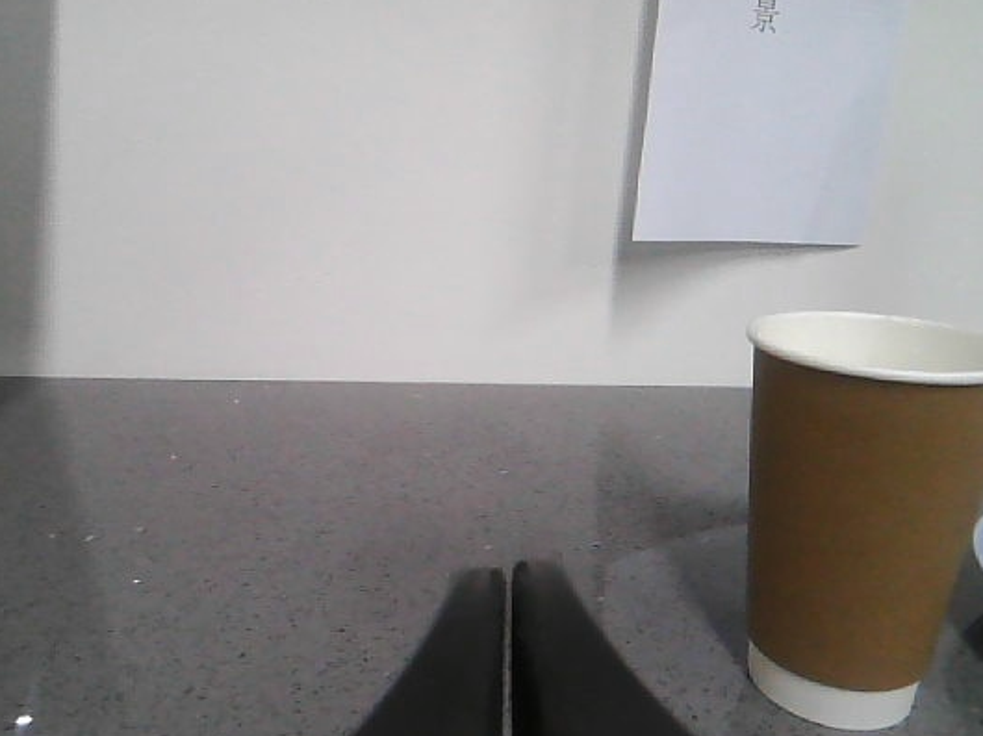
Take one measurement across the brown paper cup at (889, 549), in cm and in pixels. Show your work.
True size ~ 14.8 cm
Endpoints: (888, 726), (891, 318)
Size in the image = sqrt((891 - 888)**2 + (726 - 318)**2) = 408 px
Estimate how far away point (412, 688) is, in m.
0.09
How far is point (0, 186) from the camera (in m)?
0.64
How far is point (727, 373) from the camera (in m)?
0.73
